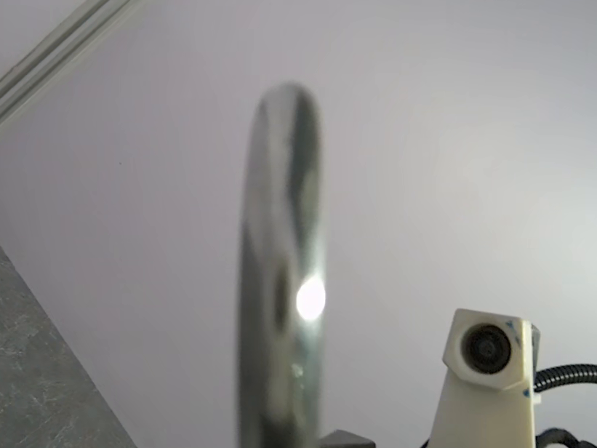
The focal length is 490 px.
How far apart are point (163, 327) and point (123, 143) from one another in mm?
262

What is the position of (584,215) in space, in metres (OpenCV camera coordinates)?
(0.390, -0.009, 0.703)

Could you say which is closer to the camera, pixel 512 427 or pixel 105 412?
pixel 512 427

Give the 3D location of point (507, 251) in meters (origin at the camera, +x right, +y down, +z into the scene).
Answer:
(0.288, 0.037, 0.699)

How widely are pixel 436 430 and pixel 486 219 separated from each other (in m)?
0.522

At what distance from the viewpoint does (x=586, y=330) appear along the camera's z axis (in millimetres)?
684

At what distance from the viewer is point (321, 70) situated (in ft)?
2.411

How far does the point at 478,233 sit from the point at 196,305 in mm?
408

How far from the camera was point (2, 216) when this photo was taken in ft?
2.313

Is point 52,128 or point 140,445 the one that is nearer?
point 140,445

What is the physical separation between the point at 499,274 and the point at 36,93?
2.355 feet

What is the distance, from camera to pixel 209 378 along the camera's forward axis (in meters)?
0.677

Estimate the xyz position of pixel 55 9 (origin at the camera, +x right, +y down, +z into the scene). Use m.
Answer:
(-0.350, -0.287, 0.696)

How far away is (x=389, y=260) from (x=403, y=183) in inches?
4.12

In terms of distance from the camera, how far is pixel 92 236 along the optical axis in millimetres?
703

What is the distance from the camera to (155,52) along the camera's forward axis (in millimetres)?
740

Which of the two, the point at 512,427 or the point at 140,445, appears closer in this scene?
the point at 512,427

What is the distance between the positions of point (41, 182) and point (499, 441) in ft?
2.302

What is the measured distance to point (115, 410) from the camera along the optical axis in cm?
66.6

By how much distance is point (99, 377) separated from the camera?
0.667 metres

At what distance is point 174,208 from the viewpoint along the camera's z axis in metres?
0.710

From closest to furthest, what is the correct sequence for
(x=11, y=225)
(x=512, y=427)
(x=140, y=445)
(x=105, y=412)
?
(x=512, y=427) → (x=105, y=412) → (x=140, y=445) → (x=11, y=225)

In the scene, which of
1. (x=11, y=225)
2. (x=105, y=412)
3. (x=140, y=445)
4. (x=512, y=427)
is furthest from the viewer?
(x=11, y=225)
